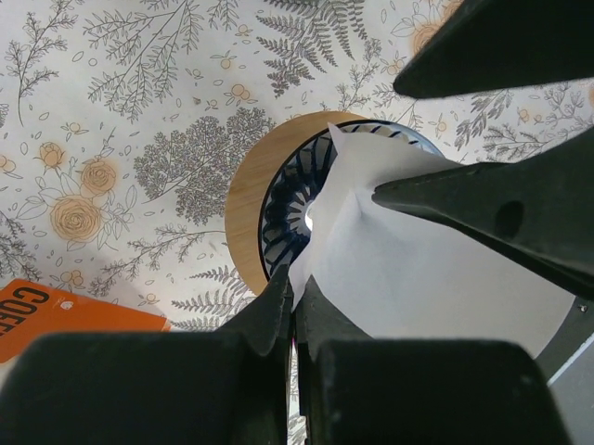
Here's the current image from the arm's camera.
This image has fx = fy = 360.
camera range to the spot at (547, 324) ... 5.8 in
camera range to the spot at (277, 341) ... 2.8 in
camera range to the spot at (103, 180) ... 12.1 in
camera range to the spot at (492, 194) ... 2.9 in
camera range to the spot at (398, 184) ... 4.7 in
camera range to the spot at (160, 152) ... 12.4 in
